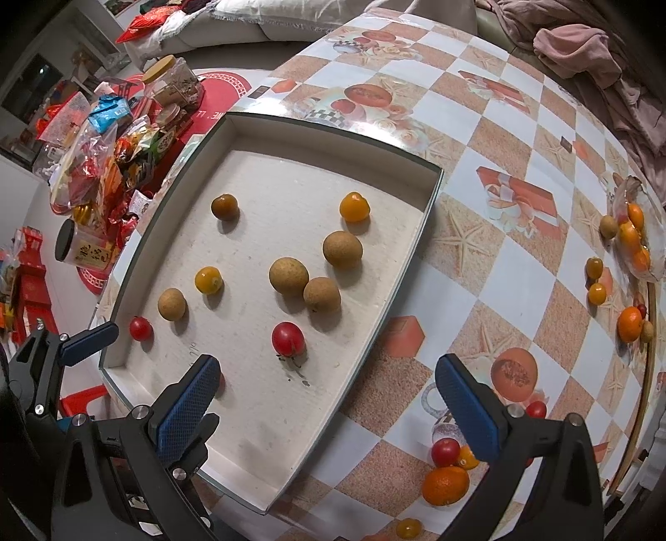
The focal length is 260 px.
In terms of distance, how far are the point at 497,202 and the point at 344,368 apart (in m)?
0.186

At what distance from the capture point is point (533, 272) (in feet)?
0.532

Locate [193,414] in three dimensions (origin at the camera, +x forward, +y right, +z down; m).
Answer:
(0.080, -0.051, 0.050)

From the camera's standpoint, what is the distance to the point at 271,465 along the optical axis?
164 mm

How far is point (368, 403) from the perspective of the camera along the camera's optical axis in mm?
168

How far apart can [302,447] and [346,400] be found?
0.052 metres

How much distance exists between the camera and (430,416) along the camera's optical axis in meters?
0.159

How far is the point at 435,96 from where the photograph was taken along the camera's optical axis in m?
0.204

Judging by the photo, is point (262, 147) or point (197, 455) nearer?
point (197, 455)

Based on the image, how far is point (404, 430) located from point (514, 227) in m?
0.187

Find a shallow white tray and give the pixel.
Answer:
[433, 187]

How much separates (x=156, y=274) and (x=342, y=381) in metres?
0.197

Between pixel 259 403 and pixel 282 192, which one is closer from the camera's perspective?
pixel 259 403

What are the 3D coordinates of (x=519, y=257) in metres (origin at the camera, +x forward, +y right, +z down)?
(0.167, 0.159, -0.022)

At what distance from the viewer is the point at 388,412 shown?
0.165 metres

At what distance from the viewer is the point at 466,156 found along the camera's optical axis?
187 millimetres

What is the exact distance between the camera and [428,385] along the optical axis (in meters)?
0.163

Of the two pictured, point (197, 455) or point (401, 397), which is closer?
point (197, 455)
